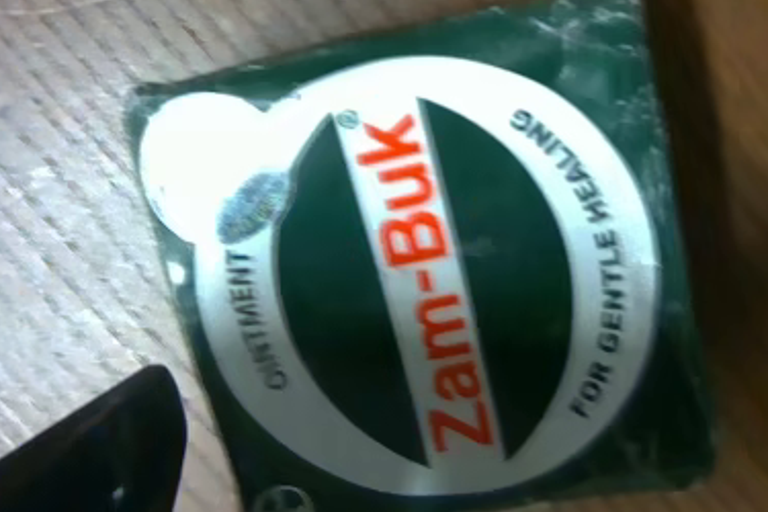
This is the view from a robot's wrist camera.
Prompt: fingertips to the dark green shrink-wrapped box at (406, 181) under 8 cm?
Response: yes

